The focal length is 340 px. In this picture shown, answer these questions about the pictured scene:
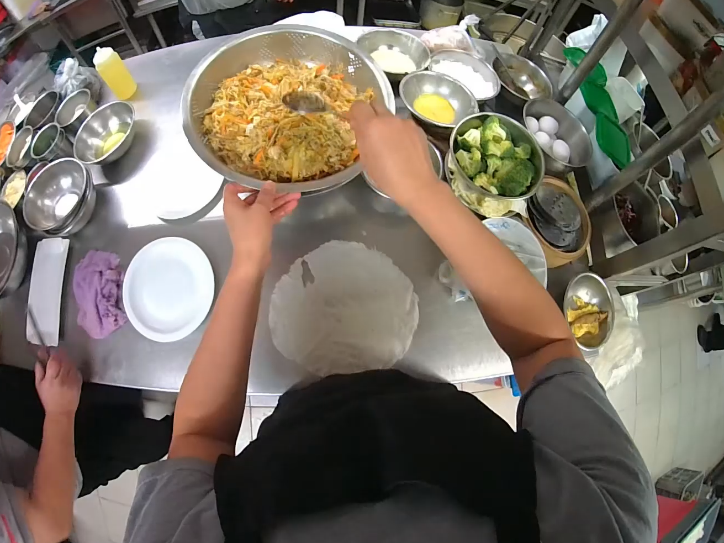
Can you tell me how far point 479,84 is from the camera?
0.666 meters

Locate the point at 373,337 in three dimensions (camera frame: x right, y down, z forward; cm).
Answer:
(1.9, 11.0, 55.9)

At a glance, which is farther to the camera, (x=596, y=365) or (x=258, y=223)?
(x=596, y=365)

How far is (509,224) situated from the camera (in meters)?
0.563

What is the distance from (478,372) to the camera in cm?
57.0

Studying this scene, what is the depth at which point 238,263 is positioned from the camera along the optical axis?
0.371 meters

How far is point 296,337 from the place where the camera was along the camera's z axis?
54.6 centimetres

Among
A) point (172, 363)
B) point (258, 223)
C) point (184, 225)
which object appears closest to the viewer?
point (258, 223)

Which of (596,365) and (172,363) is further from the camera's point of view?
(596,365)

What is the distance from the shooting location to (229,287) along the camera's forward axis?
0.363 metres

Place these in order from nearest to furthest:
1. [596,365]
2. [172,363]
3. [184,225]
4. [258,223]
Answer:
[258,223], [172,363], [184,225], [596,365]

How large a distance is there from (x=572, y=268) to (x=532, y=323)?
17.16 inches

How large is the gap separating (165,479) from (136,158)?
2.152 ft

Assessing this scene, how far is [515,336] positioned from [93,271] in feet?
2.344

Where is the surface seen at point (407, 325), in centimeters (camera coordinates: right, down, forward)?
(7.8, 9.1, 57.3)

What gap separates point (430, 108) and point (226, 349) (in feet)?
1.902

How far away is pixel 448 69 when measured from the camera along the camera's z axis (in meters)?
0.675

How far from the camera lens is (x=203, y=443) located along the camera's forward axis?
302mm

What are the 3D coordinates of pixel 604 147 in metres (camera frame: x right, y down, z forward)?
(0.545, -0.267, 0.576)

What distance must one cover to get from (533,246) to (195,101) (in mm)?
631

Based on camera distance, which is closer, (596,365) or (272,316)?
(272,316)

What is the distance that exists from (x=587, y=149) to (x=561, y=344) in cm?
55.4

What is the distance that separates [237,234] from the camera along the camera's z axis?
385 millimetres
